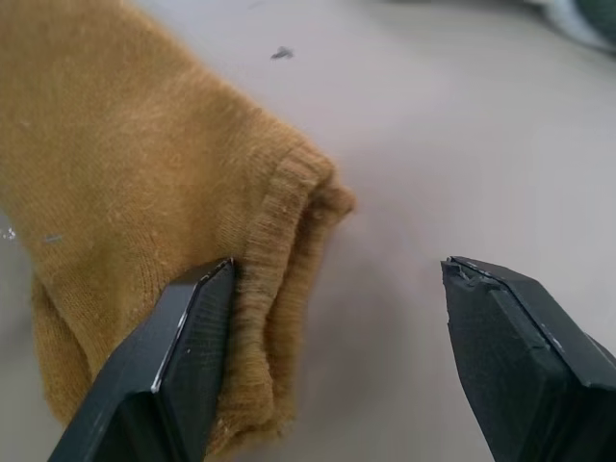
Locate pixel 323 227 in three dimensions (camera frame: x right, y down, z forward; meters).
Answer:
(0.006, -0.001, 0.105)

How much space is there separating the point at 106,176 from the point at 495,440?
0.370 feet

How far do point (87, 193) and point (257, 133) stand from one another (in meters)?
0.05

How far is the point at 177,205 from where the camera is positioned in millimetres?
104

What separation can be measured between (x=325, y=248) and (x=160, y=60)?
0.08 metres

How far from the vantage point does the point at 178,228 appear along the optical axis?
10.1 cm

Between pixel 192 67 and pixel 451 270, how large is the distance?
10.3 centimetres

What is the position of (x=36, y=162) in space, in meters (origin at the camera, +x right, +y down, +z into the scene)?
(-0.078, -0.020, 0.110)

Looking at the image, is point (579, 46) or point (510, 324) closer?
point (510, 324)

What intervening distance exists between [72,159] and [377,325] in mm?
99

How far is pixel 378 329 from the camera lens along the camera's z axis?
0.331ft

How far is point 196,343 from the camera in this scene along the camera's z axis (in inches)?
2.70

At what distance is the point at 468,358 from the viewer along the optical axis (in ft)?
0.27

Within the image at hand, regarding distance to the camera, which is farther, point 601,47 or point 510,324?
point 601,47

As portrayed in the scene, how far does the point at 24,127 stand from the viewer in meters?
0.11

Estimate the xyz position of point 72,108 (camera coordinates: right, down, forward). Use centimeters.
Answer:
(-7.2, -3.9, 11.8)

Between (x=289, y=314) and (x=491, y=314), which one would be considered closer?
(x=491, y=314)

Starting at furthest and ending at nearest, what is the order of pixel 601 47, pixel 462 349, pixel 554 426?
pixel 601 47
pixel 462 349
pixel 554 426

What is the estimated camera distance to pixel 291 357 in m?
0.09

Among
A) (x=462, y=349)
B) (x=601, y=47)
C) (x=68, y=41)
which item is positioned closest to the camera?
(x=462, y=349)

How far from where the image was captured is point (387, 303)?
0.344 feet

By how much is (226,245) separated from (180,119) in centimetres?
4.5

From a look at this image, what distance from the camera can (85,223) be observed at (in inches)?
3.99
